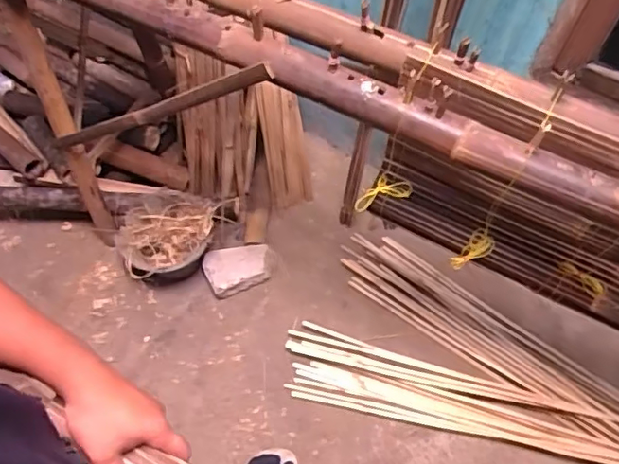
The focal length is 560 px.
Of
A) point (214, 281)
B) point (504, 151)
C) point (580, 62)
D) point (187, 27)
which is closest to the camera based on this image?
point (504, 151)

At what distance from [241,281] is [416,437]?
637 millimetres

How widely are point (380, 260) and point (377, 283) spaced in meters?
0.078

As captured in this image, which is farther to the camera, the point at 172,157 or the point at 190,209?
the point at 172,157

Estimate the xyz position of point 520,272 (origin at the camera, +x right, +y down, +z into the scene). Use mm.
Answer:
(401, 77, 1068)

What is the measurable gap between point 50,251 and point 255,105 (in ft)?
2.490

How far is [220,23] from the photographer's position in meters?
0.927

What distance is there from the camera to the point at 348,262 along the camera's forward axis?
1684 mm

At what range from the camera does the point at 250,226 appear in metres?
1.786

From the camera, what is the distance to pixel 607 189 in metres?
0.787

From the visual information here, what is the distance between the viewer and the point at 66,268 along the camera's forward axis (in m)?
1.666

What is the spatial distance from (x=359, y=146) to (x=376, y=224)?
0.254m

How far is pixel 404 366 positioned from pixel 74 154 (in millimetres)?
1020

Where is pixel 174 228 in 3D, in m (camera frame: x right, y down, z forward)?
(-0.383, -0.009, 1.591)

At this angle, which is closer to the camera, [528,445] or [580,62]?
[580,62]

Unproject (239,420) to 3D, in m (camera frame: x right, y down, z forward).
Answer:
(-0.183, 0.496, 1.472)

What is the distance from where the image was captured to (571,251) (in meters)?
0.998

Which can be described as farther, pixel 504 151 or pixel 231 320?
pixel 231 320

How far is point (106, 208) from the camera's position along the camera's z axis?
1578 millimetres

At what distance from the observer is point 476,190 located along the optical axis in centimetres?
101.4

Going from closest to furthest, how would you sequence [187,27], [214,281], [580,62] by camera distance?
[187,27], [580,62], [214,281]

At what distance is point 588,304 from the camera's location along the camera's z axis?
103.0 centimetres

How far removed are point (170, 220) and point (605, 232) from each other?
3.633 ft
